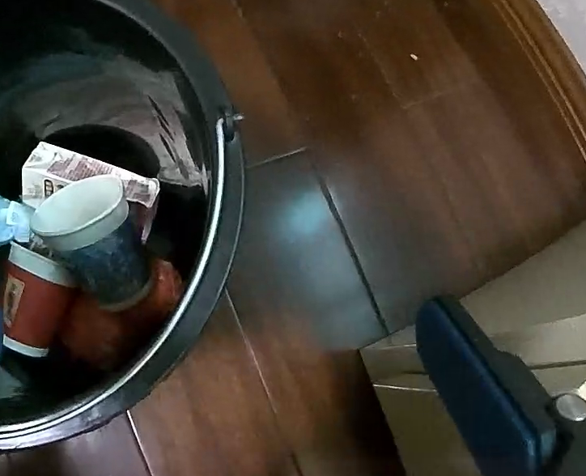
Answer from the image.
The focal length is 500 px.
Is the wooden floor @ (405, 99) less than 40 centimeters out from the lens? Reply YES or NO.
NO.
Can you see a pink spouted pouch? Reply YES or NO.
NO.
